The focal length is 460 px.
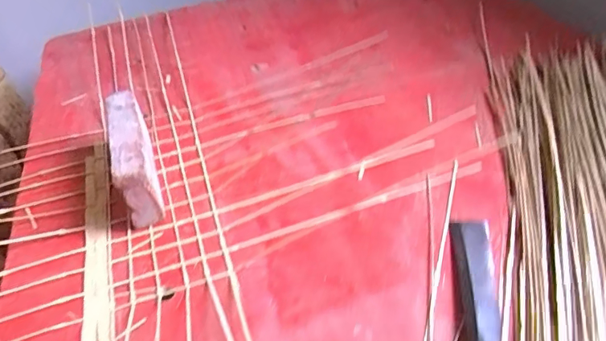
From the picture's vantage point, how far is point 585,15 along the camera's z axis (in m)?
1.237

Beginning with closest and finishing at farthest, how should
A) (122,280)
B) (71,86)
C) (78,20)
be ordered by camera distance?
(122,280) < (71,86) < (78,20)

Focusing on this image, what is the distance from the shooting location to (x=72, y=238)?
0.717 metres

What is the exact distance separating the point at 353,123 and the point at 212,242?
1.141 ft

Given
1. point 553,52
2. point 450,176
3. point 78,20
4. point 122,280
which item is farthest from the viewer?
point 78,20

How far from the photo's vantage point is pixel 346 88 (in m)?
0.943

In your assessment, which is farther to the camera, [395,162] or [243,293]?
[395,162]

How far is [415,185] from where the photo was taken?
2.426 ft

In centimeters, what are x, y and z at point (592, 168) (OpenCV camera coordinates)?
(43.2, -0.3, 68.4)

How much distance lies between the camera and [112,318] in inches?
24.06

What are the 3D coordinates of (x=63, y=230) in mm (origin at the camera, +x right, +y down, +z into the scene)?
(-376, 94, 720)

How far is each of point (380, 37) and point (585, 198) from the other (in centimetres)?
49.9

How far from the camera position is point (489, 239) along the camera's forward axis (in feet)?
2.090

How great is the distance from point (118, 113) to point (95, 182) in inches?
5.28

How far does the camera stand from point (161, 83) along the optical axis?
1.026 meters

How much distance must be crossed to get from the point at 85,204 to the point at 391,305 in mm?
522

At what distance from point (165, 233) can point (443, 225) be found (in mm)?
421

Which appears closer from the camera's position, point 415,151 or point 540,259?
point 540,259

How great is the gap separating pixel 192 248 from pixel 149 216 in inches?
3.24

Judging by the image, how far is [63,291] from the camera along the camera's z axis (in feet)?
2.147

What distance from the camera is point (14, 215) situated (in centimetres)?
75.3

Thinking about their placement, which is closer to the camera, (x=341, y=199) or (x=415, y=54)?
(x=341, y=199)

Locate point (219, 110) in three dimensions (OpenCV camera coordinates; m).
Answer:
(-0.171, -0.122, 0.933)
